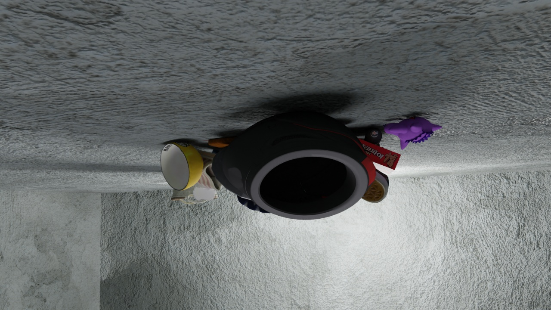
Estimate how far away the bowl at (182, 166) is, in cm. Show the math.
Edge pixels: (181, 142), (181, 190)
Actual size ≈ 11.6 cm
Size in the image = 190 − 142 = 48 px
Focal length ≈ 390 px
Distance = focal length × actual size ÷ size in the image = 390 × 11.6 ÷ 48 = 94.2 cm
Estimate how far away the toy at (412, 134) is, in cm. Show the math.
Edge pixels: (383, 130), (441, 127)
Actual size ≈ 11.3 cm
Size in the image = √((441 − 383)² + (130 − 127)²) = 58 px
Distance = focal length × actual size ÷ size in the image = 390 × 11.3 ÷ 58 = 76.0 cm
